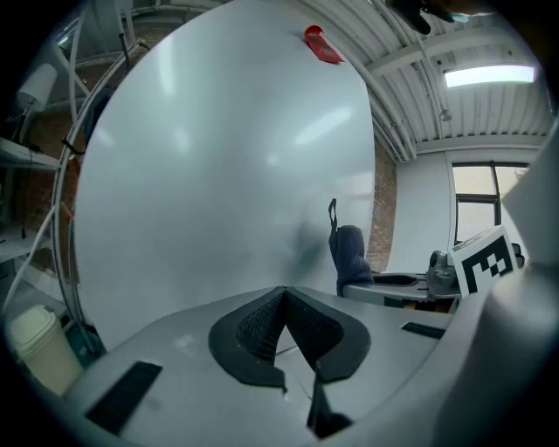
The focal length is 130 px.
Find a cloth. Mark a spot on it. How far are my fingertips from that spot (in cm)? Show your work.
Where the fingertips would meet: at (292, 283), depth ≈ 11.0 cm
Cloth: at (352, 257), depth ≈ 14.4 cm
Ahead = object depth − fingertip depth = 14.4 − 11.0 = 3.4 cm
Right of the fingertips ≈ 7.4 cm
Down from the fingertips ≈ -1.2 cm
Straight-line distance = √(ahead² + right² + down²) = √(3.4² + 7.4² + (-1.2)²) = 8.2 cm
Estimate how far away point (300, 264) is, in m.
0.18
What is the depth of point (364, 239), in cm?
30.7
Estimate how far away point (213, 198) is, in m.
0.12
